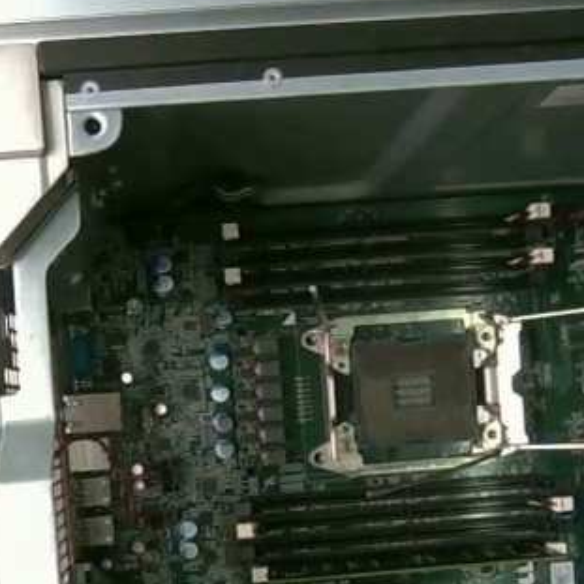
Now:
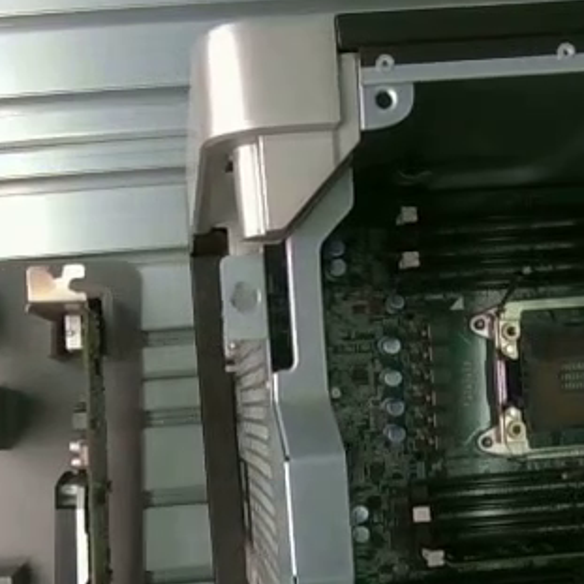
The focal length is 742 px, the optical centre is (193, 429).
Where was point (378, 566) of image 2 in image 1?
[211, 581]
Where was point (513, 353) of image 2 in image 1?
[345, 369]
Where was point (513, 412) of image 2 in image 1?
[345, 428]
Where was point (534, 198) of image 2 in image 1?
[365, 213]
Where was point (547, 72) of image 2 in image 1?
[258, 97]
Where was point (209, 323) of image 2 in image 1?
hidden
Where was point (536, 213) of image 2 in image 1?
[367, 228]
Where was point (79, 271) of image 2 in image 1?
out of view
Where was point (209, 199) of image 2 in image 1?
out of view
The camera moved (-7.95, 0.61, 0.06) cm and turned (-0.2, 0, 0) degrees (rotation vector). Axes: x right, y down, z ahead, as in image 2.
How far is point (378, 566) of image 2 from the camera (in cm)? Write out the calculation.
Same point in image 1: (211, 581)
Lens distortion: small
With the camera's turn undone = (211, 581) rotated by (0.2, 0, 0) degrees = (211, 578)
Parallax in x = 211 − 378 = -167 px
Pixels from centre = 211 − 193 = 18 px
Depth = (focal length × move right − pixels from centre × move ahead) ÷ parallax = (742 × (-7.95) − 18 × 0.06) ÷ (-167) = (-5898.9 − 1.08) ÷ (-167) = -5899.98 ÷ (-167) = 35.3 cm
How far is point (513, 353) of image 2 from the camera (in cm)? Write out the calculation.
Same point in image 1: (345, 369)
Lens distortion: small
With the camera's turn undone = (345, 369) rotated by (0.2, 0, 0) degrees = (345, 366)
Parallax in x = 345 − 513 = -168 px
Pixels from centre = 345 − 193 = 152 px
Depth = (focal length × move right − pixels from centre × move ahead) ÷ parallax = (742 × (-7.95) − 152 × 0.06) ÷ (-168) = (-5898.9 − 9.12) ÷ (-168) = -5908.02 ÷ (-168) = 35.2 cm
